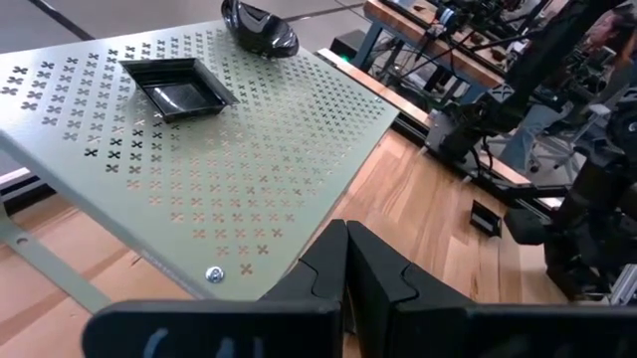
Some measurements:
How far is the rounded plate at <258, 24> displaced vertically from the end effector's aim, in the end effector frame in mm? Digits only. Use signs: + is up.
96
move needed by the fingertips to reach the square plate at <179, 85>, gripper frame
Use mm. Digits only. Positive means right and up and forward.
-119, 41, 159
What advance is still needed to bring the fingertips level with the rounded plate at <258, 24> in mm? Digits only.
273
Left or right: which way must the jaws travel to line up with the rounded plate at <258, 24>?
left
